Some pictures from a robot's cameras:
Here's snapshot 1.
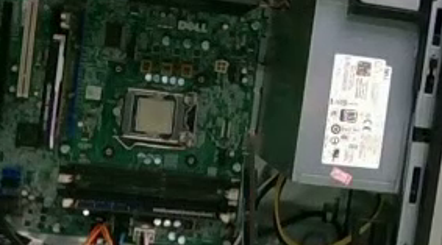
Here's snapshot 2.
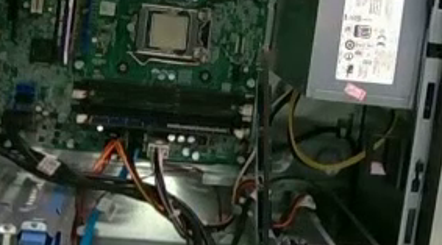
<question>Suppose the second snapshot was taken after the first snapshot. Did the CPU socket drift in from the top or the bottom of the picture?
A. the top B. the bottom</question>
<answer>B.</answer>
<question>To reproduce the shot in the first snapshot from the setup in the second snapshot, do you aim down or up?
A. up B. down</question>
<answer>A.</answer>
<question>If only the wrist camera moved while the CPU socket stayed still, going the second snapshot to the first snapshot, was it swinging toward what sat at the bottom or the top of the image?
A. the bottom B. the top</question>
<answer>B.</answer>
